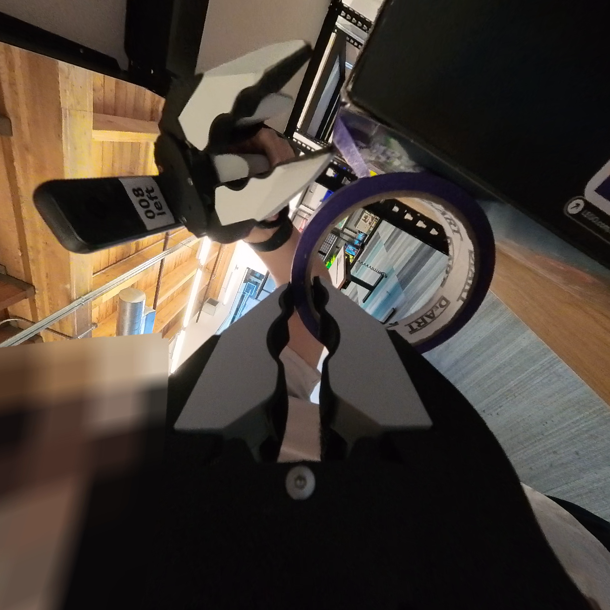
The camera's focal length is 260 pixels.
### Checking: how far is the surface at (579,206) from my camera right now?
Approximately 93 mm.

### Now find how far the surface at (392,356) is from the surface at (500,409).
That's roughly 1827 mm.

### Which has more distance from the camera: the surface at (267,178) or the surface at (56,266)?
The more distant is the surface at (56,266).

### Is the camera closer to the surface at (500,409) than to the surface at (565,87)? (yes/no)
No

